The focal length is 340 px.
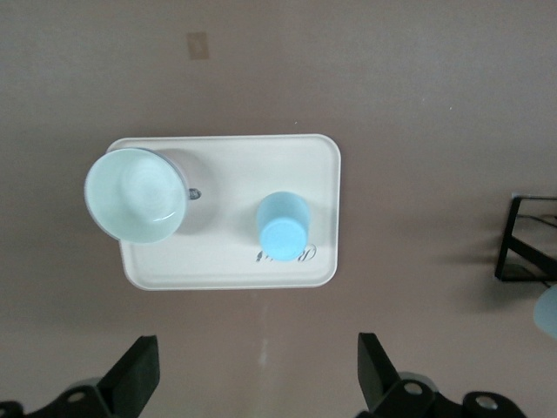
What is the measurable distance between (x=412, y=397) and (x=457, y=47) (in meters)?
0.437

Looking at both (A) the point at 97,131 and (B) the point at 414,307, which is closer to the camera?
(A) the point at 97,131

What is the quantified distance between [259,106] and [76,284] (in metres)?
0.378

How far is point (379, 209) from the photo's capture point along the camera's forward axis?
1.550 ft

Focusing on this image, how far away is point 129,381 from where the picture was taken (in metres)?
0.121

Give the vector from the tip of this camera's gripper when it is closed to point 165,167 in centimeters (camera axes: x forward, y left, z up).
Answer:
(25.3, 13.3, 11.8)

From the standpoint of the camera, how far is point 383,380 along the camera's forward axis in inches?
4.49

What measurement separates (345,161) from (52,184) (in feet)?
1.304

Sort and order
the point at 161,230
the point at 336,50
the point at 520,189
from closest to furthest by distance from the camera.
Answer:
the point at 336,50, the point at 161,230, the point at 520,189

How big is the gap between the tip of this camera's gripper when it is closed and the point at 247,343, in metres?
0.406

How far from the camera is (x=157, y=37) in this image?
39.9 cm

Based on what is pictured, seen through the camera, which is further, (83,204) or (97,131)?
(83,204)

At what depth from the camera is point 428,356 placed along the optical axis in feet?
1.817

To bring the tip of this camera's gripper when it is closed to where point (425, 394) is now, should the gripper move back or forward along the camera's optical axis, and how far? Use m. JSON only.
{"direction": "back", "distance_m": 0.063}

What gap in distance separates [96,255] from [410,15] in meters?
0.523

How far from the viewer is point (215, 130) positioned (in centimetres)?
43.4

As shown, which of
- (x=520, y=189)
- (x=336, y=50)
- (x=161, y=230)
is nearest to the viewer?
(x=336, y=50)

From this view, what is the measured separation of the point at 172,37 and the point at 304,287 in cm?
37.8

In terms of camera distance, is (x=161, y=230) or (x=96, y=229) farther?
(x=96, y=229)

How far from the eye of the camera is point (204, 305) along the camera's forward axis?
20.34 inches

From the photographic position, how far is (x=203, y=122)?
43.1 centimetres

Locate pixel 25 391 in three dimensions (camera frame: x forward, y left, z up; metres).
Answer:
(0.563, 0.429, -0.299)

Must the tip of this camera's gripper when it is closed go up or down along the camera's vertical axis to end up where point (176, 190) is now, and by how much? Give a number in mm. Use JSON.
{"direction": "up", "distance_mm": 91}

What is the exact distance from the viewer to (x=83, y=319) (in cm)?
52.1

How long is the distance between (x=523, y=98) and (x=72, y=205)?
61.5 centimetres

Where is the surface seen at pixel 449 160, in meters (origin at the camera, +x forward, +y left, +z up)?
(0.452, -0.227, 0.070)

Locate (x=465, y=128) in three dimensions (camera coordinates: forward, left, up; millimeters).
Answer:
(438, -241, 110)
